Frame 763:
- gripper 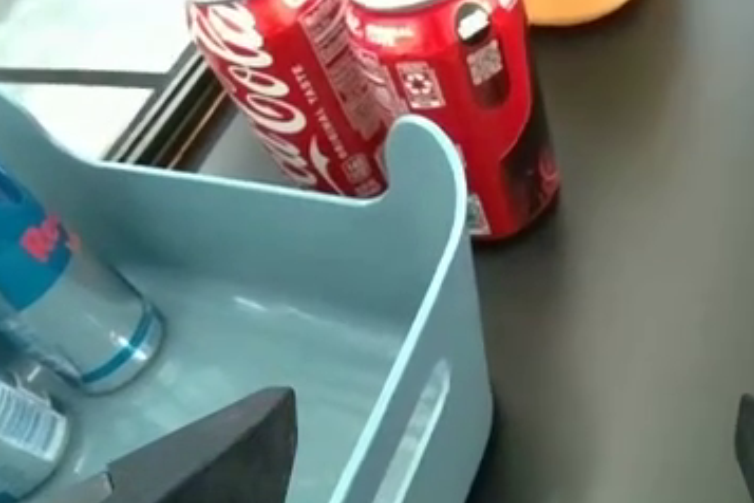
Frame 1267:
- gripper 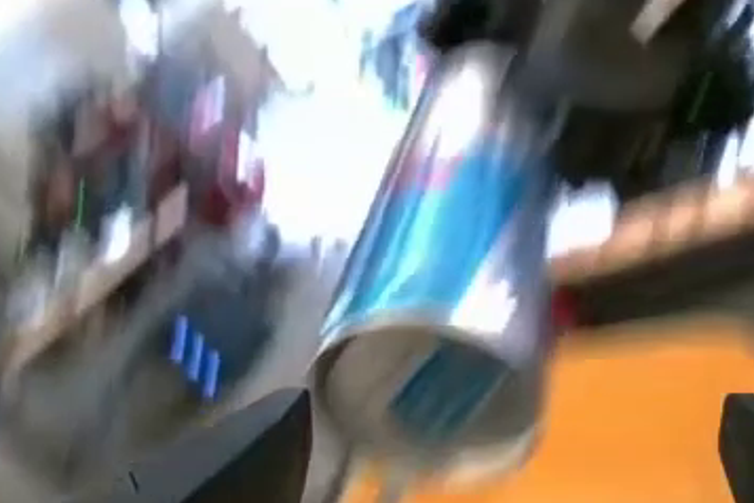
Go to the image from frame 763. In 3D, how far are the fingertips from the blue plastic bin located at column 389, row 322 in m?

0.186

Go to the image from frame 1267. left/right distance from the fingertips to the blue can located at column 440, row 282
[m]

left 0.014

